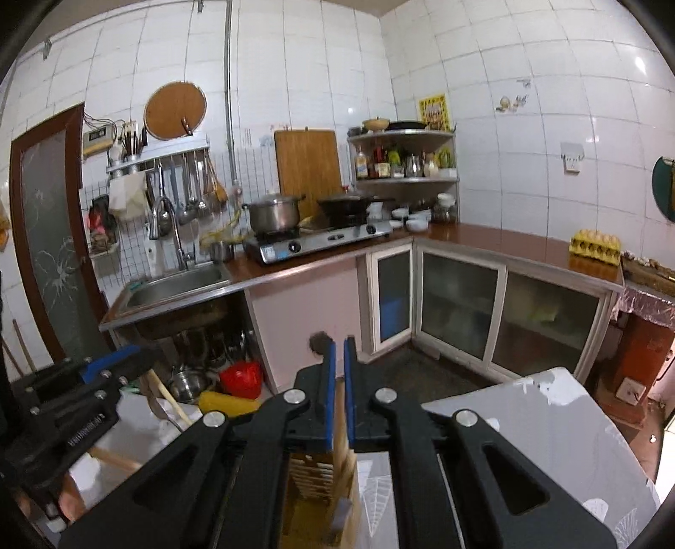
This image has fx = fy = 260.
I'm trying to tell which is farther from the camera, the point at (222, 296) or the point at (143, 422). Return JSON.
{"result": "point at (222, 296)"}
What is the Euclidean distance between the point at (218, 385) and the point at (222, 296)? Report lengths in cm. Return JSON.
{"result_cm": 45.4}
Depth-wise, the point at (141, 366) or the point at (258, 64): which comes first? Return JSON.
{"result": "point at (141, 366)"}
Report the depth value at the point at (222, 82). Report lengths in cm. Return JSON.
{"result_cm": 112.1}
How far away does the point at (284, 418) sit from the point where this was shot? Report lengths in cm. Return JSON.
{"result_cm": 6.9}
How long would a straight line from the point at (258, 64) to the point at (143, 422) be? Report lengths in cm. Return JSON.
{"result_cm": 181.9}
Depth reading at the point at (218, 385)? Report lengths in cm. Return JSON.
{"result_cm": 107.4}
